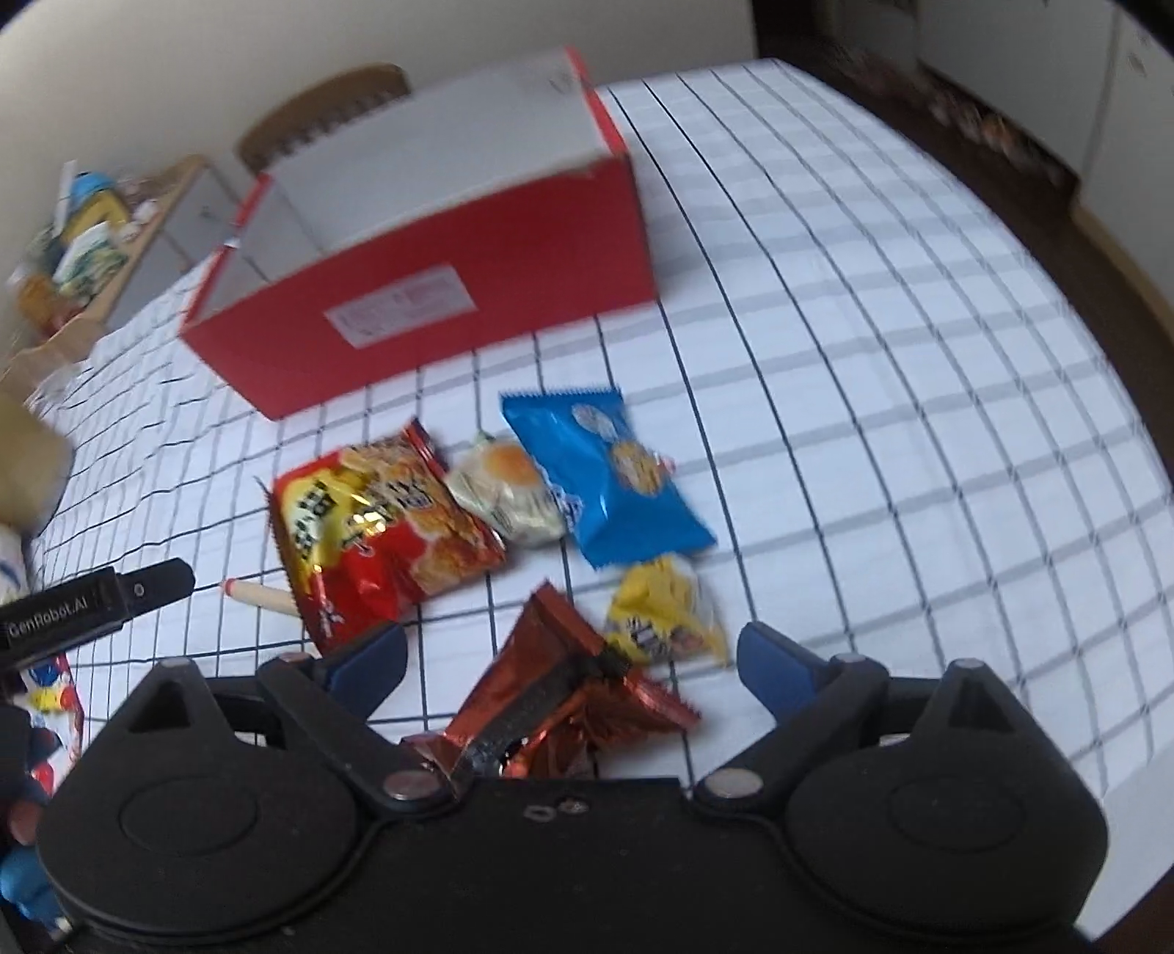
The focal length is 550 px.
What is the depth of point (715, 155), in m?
0.37
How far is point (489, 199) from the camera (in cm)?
22.6
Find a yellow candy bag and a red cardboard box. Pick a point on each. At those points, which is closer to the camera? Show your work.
Yellow candy bag: pixel (662, 617), depth ≈ 19.6 cm
Red cardboard box: pixel (475, 213), depth ≈ 23.3 cm
Comparison: 19.6 < 23.3
Answer: yellow candy bag
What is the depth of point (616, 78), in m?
0.97
